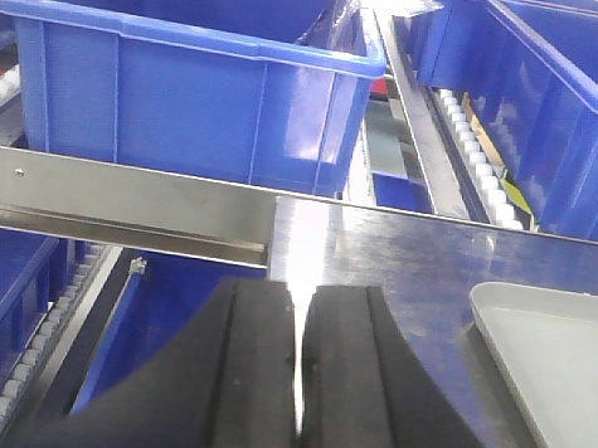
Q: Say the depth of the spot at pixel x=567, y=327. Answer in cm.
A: 45.3
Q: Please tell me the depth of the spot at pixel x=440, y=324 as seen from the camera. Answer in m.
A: 0.436
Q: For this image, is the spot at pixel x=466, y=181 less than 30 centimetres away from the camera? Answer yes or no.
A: no
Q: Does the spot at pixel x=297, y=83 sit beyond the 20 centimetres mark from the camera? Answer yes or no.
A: yes
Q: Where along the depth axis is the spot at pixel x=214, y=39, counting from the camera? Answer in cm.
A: 52.8
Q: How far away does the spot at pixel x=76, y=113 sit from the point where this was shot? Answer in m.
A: 0.593
